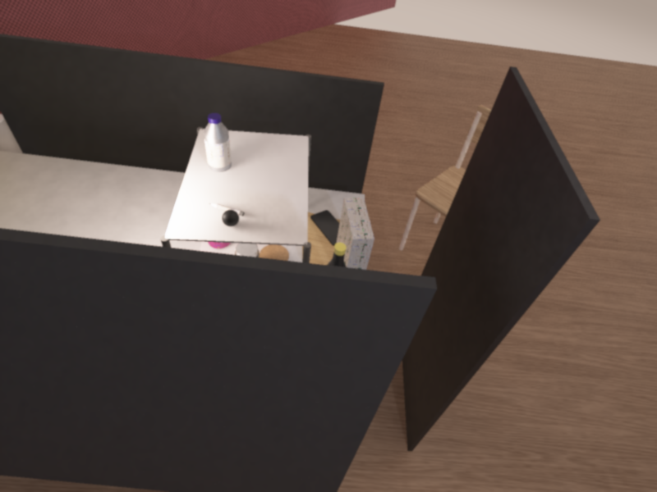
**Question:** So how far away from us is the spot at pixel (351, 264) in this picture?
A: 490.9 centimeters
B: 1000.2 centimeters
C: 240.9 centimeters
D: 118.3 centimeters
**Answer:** D

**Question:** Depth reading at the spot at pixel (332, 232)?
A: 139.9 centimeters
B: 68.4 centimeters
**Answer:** A

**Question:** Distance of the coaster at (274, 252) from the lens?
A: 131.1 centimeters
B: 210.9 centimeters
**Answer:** A

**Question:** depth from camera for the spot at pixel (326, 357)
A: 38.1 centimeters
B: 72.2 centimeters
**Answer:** B

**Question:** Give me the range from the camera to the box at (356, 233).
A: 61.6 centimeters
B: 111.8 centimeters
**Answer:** B

